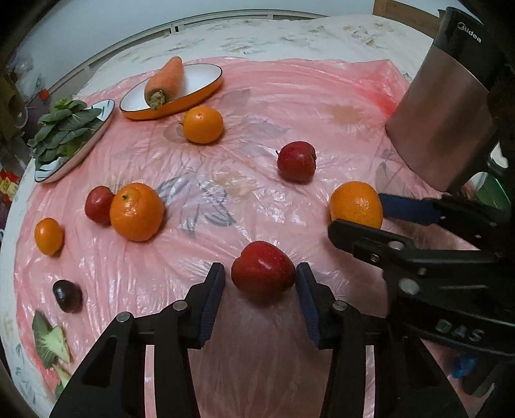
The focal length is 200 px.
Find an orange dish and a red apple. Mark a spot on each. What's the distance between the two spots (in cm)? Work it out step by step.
Orange dish: pixel (193, 96), depth ≈ 20.8 cm
Red apple: pixel (263, 272), depth ≈ 9.7 cm
Gap across the image ≈ 20.0 cm
Depth gap = 20.8 − 9.7 = 11.1 cm
Total distance = √(gap across the image² + depth gap²) = √(20.0² + 11.1²) = 22.9 cm
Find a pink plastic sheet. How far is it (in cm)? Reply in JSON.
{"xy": [257, 113], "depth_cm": 20.1}
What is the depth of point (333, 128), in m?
0.190
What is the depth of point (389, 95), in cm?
22.5
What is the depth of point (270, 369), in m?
0.090
